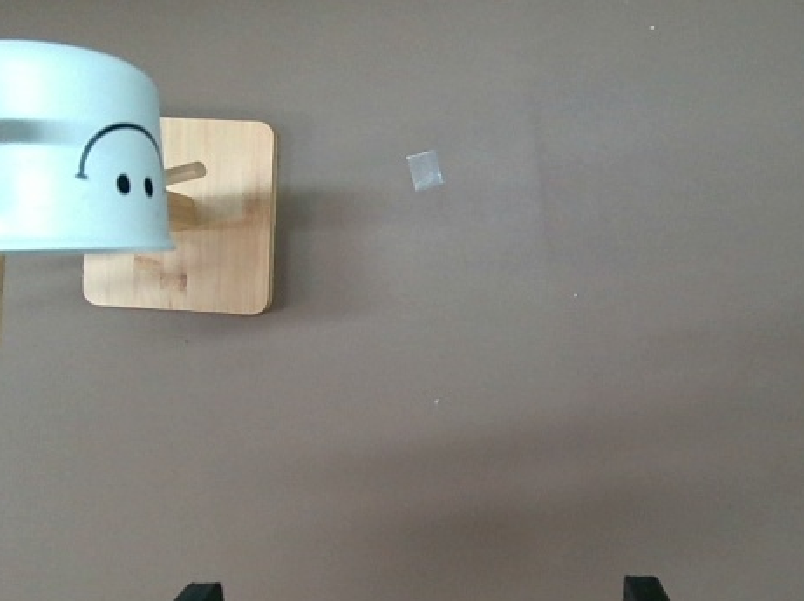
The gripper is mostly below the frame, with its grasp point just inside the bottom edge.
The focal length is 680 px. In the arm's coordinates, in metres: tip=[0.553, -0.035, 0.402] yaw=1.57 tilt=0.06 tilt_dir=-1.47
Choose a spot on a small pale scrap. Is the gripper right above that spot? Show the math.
Small pale scrap: at (424, 168)
Where the gripper would land: (488, 368)
Error right in the image: about -0.048 m
Error up in the image: about 0.168 m
Image right, in the arm's axes = (cos(yaw), sin(yaw)) = (cos(1.57), sin(1.57)) = (0.001, 1.000)
Image up, in the arm's axes = (-sin(yaw), cos(yaw)) = (-1.000, 0.001)
Move = error right * image right + error up * image up = -0.048 * (0.001, 1.000) + 0.168 * (-1.000, 0.001) = (-0.168, -0.048) m
Goal = tip + move = (0.553, -0.035) + (-0.168, -0.048) = (0.385, -0.083) m
Distance to move = sqrt((-0.168)^2 + (-0.048)^2) = 0.175 m
Lined up (within 0.02 m)? 0.175 >= 0.02, so no
